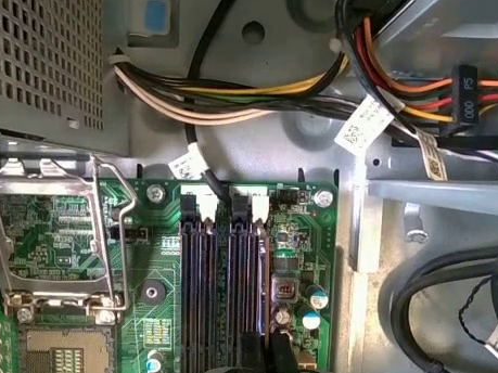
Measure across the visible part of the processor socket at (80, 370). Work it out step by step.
Real size ≈ 4.2 cm
Opposite edges: (21, 370), (114, 370)
Size in the image = 114 - 21 = 93 px
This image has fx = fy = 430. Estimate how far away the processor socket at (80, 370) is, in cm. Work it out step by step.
Distance from the camera = focal length × real size / size in the image = 430 × 4.2 / 93 = 19.4 cm
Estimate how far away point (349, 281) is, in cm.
20.3
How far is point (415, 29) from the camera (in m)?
0.125
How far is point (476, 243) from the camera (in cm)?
20.2
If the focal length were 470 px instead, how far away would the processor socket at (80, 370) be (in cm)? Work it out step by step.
Distance from the camera = focal length × real size / size in the image = 470 × 4.2 / 93 = 21.2 cm
